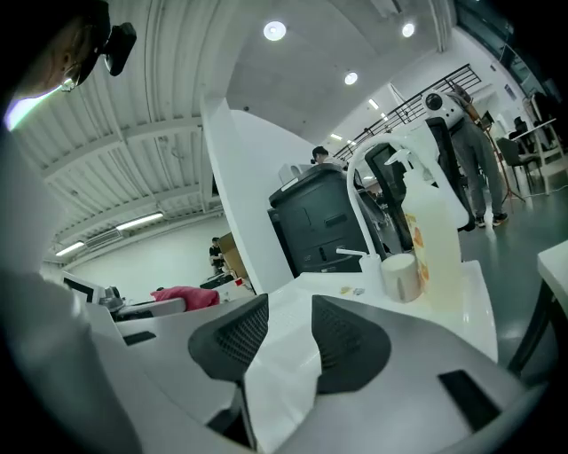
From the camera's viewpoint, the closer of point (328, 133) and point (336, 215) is point (336, 215).
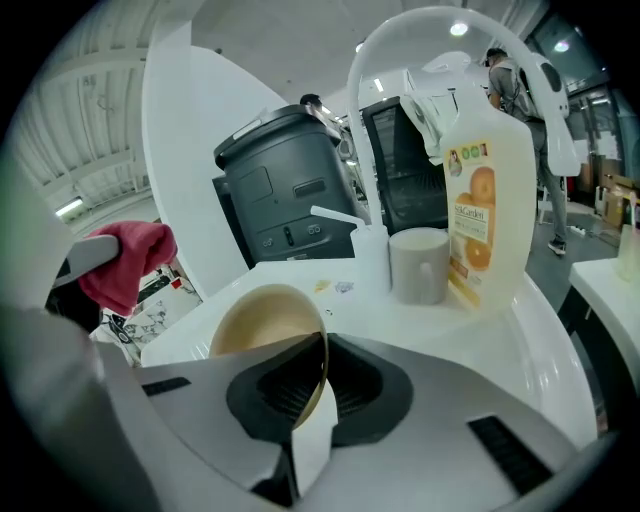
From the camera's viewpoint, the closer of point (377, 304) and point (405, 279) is point (405, 279).
